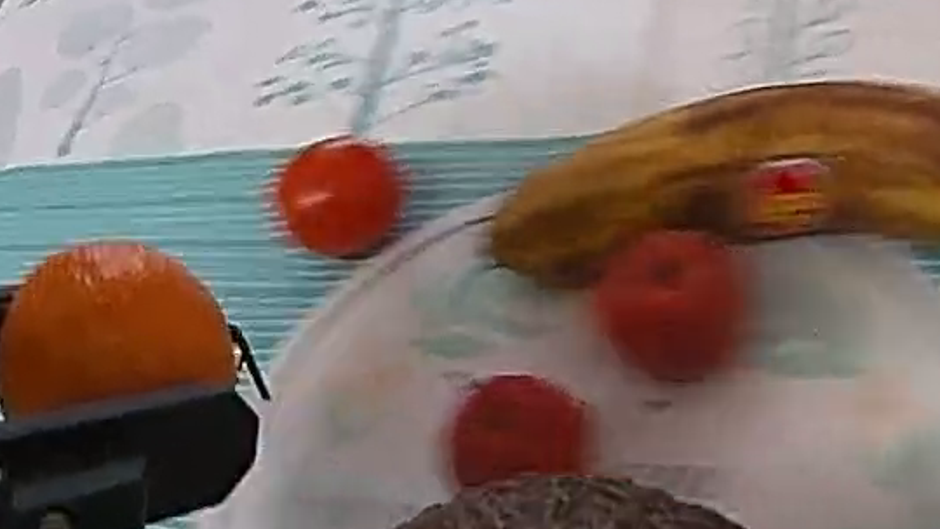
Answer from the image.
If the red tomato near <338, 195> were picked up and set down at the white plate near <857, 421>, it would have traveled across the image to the right.
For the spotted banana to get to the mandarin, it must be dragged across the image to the left.
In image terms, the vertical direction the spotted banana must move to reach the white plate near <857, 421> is down.
